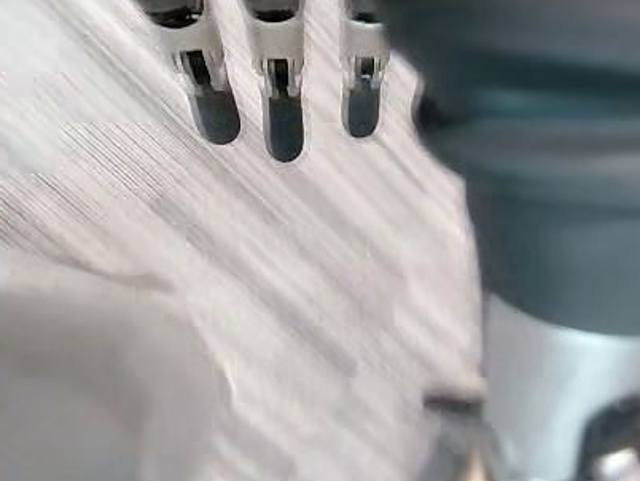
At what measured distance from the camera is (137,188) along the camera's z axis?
52.2 cm

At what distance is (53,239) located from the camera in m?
0.481

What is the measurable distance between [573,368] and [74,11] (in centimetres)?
60.3

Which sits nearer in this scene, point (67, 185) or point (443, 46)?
point (443, 46)

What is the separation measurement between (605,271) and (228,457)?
1.695 feet

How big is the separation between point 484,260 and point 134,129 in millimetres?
530

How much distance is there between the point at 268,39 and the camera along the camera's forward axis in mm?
124

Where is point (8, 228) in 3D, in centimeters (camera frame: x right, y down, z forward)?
(-30.1, -1.2, 46.8)

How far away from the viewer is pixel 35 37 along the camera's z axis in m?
0.499

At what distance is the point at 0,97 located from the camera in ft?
1.586

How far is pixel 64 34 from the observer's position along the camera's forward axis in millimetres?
509

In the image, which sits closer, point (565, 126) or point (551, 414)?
point (565, 126)

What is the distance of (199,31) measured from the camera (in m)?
0.112

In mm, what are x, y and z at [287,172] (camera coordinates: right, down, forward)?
(-43, -87, 613)

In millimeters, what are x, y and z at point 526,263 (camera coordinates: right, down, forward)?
(26, 3, 62)

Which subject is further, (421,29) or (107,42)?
(107,42)

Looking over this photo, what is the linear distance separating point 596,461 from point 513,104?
0.057m

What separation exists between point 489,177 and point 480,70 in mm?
13

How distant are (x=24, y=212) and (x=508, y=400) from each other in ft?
1.695

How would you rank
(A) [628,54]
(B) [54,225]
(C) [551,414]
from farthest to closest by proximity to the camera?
(B) [54,225], (C) [551,414], (A) [628,54]

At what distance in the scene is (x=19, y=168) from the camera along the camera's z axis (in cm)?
48.1

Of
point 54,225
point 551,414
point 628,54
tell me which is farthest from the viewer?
point 54,225

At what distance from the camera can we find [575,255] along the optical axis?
2.27 inches
